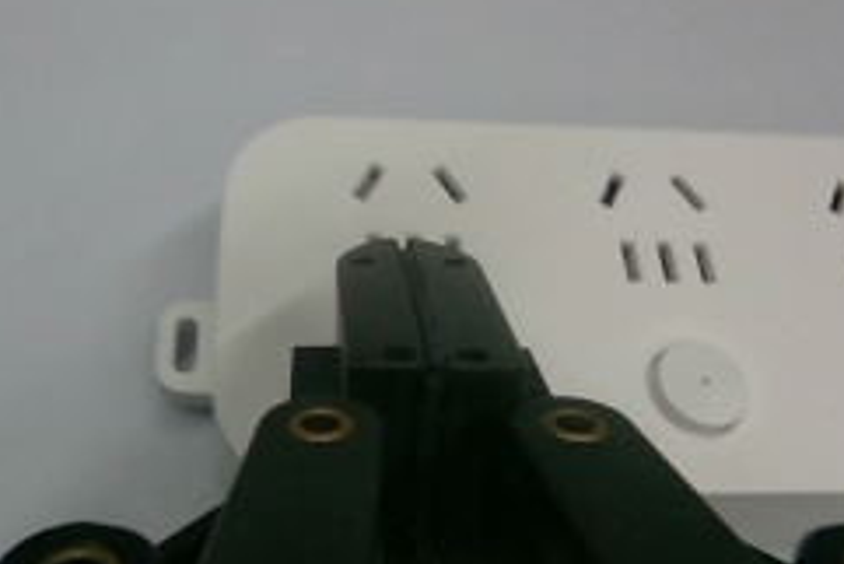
Is the round button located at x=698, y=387 narrower than 0.03 m or not?
Yes
which way does the round button move in the image to get to the white power strip, up or down?
Up
